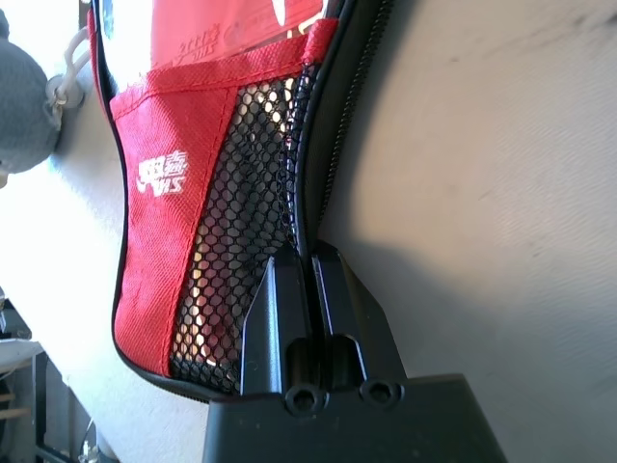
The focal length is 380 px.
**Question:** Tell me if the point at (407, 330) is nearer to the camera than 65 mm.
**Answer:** no

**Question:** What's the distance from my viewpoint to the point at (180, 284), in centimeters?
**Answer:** 15 cm

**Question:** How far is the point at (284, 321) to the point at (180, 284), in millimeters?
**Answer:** 72 mm

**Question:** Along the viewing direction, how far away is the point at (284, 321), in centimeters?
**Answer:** 9 cm

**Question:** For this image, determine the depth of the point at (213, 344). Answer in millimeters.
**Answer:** 134 mm

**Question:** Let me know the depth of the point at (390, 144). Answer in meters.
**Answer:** 0.12 m

